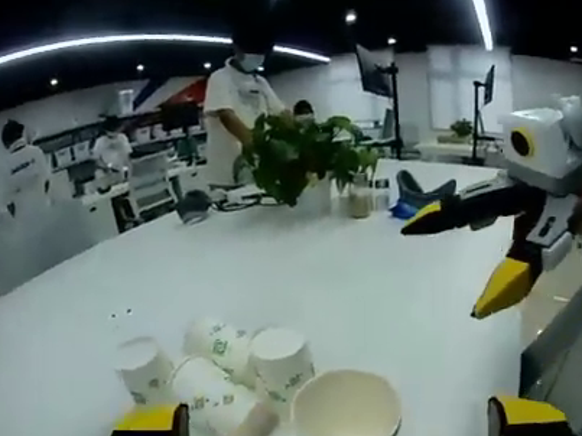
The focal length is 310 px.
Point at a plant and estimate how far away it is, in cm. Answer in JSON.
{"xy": [289, 155], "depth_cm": 72.1}
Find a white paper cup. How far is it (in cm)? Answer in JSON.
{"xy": [279, 352], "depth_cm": 25.3}
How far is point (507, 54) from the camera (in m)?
3.86
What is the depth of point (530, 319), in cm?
158.8
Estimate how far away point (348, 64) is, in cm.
499.4
